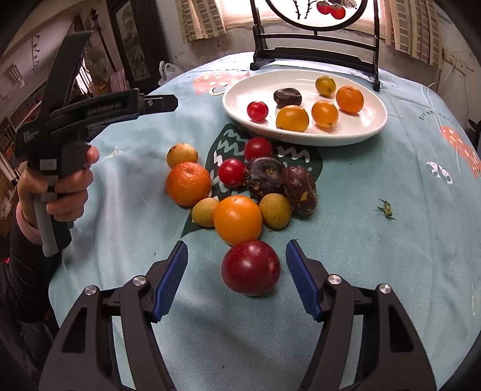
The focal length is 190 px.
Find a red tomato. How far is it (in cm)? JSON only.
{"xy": [257, 111], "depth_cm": 22.4}
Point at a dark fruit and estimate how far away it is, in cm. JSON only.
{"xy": [287, 97], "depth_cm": 23.8}
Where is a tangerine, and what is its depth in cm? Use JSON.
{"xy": [188, 183], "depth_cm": 16.5}
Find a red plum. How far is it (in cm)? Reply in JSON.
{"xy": [251, 267], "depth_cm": 10.3}
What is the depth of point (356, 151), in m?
0.19
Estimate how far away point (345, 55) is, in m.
0.32
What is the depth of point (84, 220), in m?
0.20
